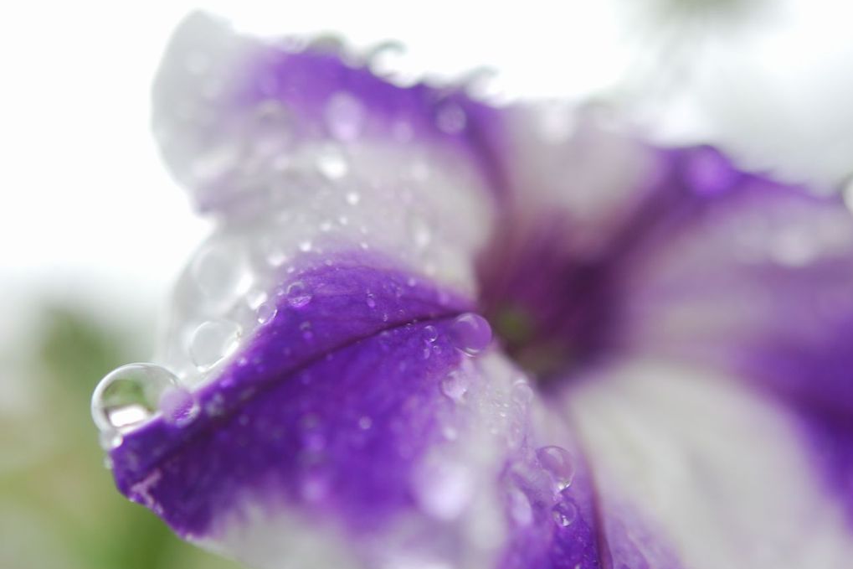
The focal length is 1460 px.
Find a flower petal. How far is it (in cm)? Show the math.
Location: (331, 442)
Edge pixels: (182, 535), (487, 339)
Span in the image = sqrt((487 - 182)**2 + (535 - 339)**2) = 363 px
Actual span ~ 1.6 cm
Depth = focal length * actual span / span in the image = 1460 * 1.6 / 363 = 6.4 cm
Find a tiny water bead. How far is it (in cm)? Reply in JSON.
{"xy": [137, 400], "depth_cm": 6.5}
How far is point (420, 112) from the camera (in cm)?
8.7
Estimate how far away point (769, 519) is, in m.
0.089
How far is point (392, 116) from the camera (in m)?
0.084
